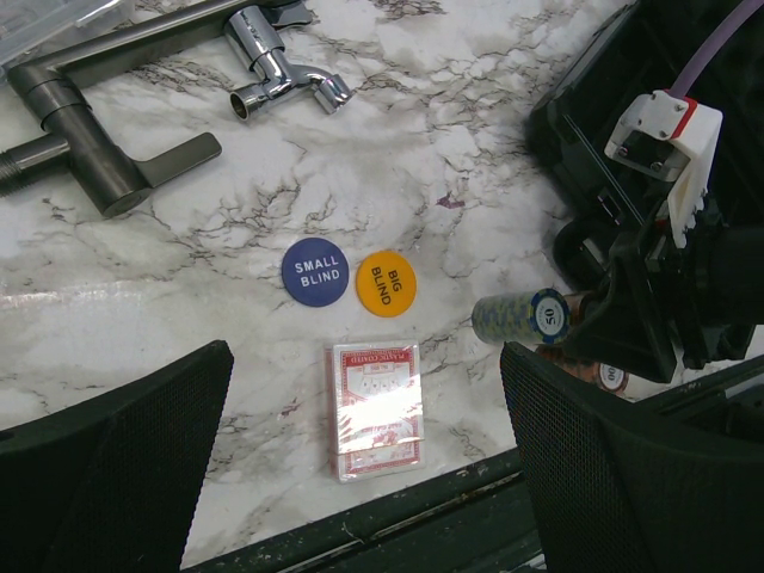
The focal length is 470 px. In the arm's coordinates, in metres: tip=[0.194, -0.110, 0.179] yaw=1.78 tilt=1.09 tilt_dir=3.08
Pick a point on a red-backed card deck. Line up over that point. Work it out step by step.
Red-backed card deck: pixel (375, 382)
Spot straight below the gripper: (255, 356)
Offset right in the image ≈ 0.076 m
Offset up in the image ≈ -0.017 m
Image right, in the arm's axes = (cos(yaw), sin(yaw)) = (cos(1.78), sin(1.78)) = (-0.208, 0.978)
Image up, in the arm's axes = (-sin(yaw), cos(yaw)) = (-0.978, -0.208)
Move = offset right * image right + offset up * image up = 0.076 * (-0.208, 0.978) + (-0.017) * (-0.978, -0.208) = (0.001, 0.078) m
Goal = tip + move = (0.194, -0.110) + (0.001, 0.078) = (0.195, -0.032) m
Distance to move = sqrt(0.001^2 + 0.078^2) = 0.078 m
Already lined up (within 0.02 m)? 0.078 >= 0.02, so no
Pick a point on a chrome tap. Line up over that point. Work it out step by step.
Chrome tap: pixel (256, 41)
Spot straight below the gripper: (255, 356)
Offset right in the image ≈ -0.014 m
Offset up in the image ≈ 0.199 m
Image right, in the arm's axes = (cos(yaw), sin(yaw)) = (cos(1.78), sin(1.78)) = (-0.208, 0.978)
Image up, in the arm's axes = (-sin(yaw), cos(yaw)) = (-0.978, -0.208)
Move = offset right * image right + offset up * image up = -0.014 * (-0.208, 0.978) + 0.199 * (-0.978, -0.208) = (-0.192, -0.055) m
Goal = tip + move = (0.194, -0.110) + (-0.192, -0.055) = (0.002, -0.165) m
Distance to move = sqrt((-0.192)^2 + (-0.055)^2) = 0.200 m
Already lined up (within 0.02 m)? 0.200 >= 0.02, so no
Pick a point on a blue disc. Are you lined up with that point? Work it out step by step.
Blue disc: pixel (314, 267)
Spot straight below the gripper: (255, 356)
Offset right in the image ≈ 0.036 m
Offset up in the image ≈ 0.060 m
Image right, in the arm's axes = (cos(yaw), sin(yaw)) = (cos(1.78), sin(1.78)) = (-0.208, 0.978)
Image up, in the arm's axes = (-sin(yaw), cos(yaw)) = (-0.978, -0.208)
Move = offset right * image right + offset up * image up = 0.036 * (-0.208, 0.978) + 0.060 * (-0.978, -0.208) = (-0.066, 0.023) m
Goal = tip + move = (0.194, -0.110) + (-0.066, 0.023) = (0.128, -0.087) m
Distance to move = sqrt((-0.066)^2 + 0.023^2) = 0.070 m
Lined up (within 0.02 m)? 0.070 >= 0.02, so no
